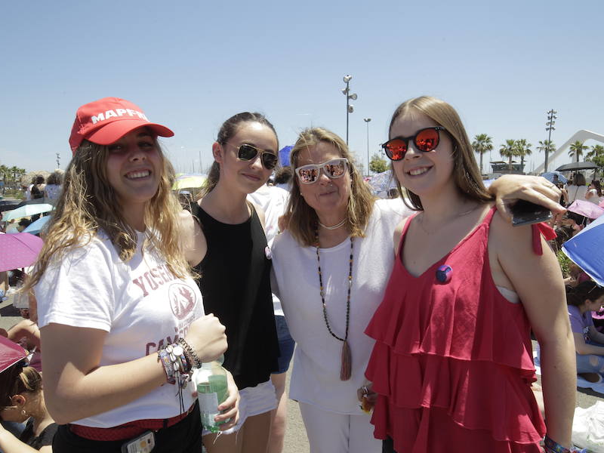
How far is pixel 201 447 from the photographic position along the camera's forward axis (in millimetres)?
1863

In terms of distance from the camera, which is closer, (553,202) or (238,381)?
(553,202)

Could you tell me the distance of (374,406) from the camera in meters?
1.98

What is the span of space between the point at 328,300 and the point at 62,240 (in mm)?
1281

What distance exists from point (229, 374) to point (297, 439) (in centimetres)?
220

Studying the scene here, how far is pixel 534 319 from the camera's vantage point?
1506mm

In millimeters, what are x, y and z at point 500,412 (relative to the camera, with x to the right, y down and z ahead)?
(691, 647, 1448)

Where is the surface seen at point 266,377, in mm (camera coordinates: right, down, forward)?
(-209, 900, 2514)

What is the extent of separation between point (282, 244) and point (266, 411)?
1088mm

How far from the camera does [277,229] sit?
2992mm

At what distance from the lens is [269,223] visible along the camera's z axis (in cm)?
312

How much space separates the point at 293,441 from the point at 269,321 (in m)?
1.80

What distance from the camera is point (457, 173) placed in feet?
5.74

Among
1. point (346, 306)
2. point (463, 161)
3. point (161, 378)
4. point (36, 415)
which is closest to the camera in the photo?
point (161, 378)

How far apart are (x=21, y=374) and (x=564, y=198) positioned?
42.0ft

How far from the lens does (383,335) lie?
1.81 meters

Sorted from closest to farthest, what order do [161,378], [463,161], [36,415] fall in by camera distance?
[161,378]
[463,161]
[36,415]

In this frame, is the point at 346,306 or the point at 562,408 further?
the point at 346,306

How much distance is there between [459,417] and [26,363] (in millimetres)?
3963

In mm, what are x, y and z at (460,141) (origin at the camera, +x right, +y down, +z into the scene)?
(666, -357, 1757)

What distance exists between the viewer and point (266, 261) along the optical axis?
8.04ft

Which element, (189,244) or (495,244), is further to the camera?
(189,244)

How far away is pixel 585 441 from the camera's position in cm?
322
